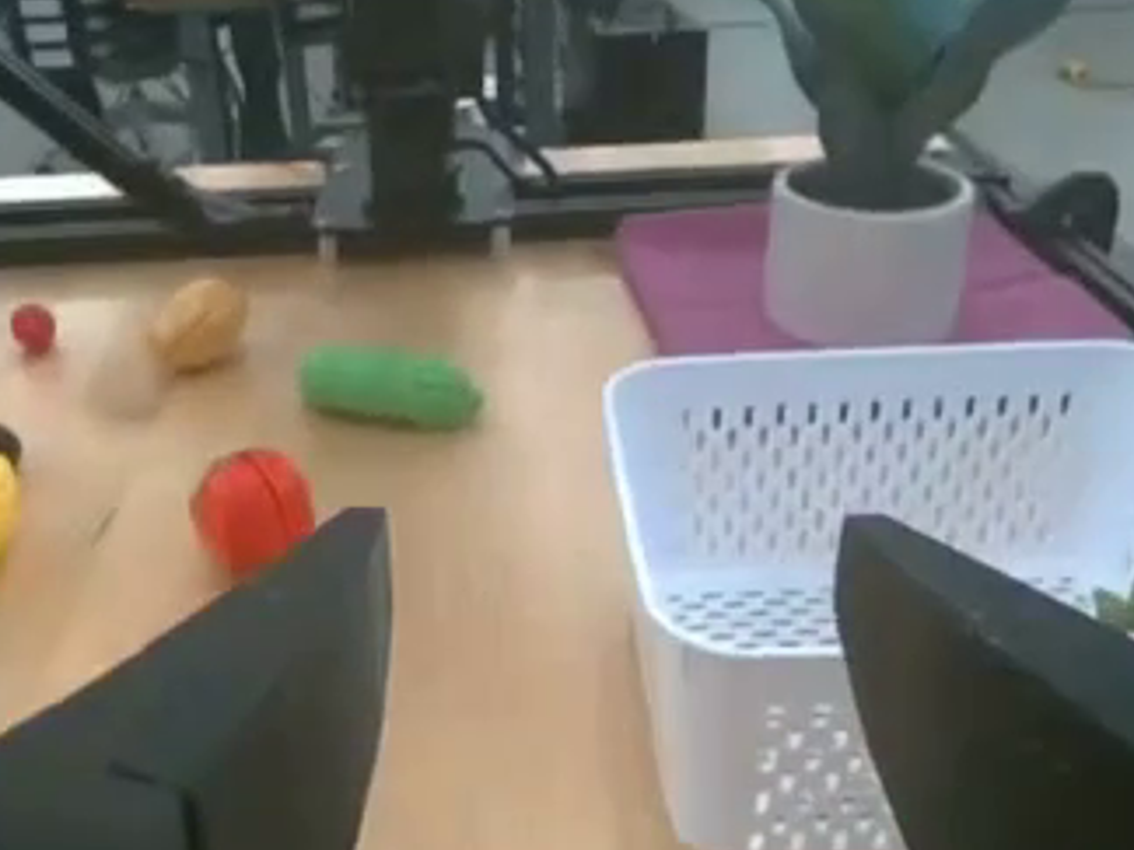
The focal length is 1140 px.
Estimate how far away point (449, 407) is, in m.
0.52
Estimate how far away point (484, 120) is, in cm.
73.8
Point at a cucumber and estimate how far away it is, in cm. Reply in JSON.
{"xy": [383, 386], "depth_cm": 52.3}
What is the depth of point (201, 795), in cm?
6.0
